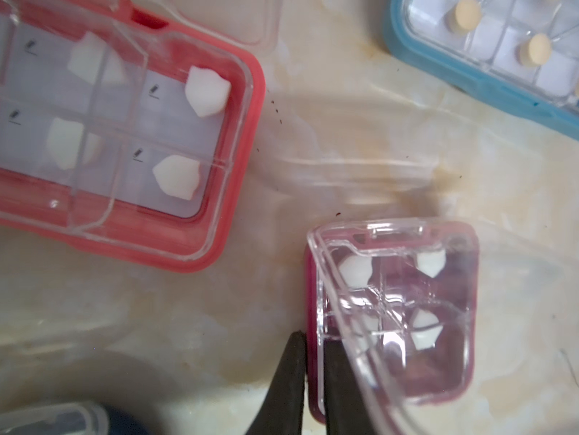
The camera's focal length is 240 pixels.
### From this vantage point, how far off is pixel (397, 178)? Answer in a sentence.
The distance from the camera to pixel (397, 178) comes out to 3.8 in.

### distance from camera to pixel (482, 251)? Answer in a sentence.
Pixel (482, 251) sits 4.1 in from the camera.

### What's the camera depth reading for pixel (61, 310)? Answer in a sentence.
From the lens, pixel (61, 310) is about 3.6 in away.

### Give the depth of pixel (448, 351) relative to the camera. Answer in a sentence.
Measured from the camera, pixel (448, 351) is 3.7 in away.

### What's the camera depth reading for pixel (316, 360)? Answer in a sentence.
The z-distance from the camera to pixel (316, 360) is 3.3 in.

